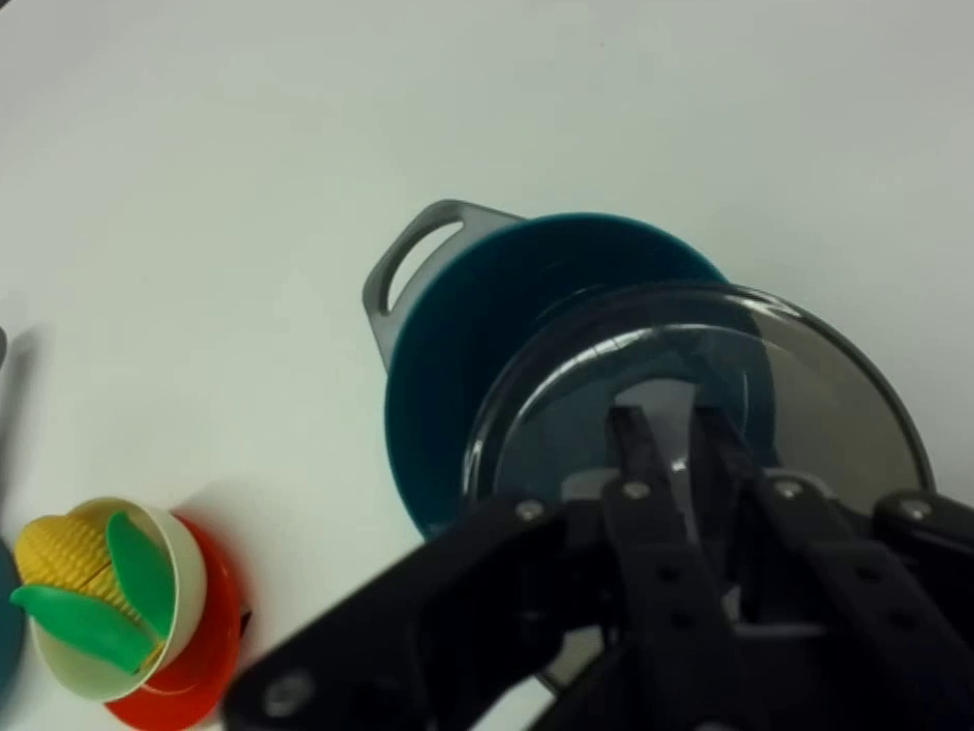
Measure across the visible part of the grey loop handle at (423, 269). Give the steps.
Physical size: about 5.1 cm
Edges: (369, 328), (482, 205)
Size in the image = sqrt((482 - 369)^2 + (328 - 205)^2) = 167 px
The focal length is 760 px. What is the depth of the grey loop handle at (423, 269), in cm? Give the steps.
Depth = focal length * physical size / size in the image = 760 * 5.1 / 167 = 23.2 cm
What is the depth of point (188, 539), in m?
0.32
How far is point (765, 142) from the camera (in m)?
0.28
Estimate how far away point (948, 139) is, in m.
0.26
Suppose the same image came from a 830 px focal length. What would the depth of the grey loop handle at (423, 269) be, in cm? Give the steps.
Depth = focal length * physical size / size in the image = 830 * 5.1 / 167 = 25.3 cm
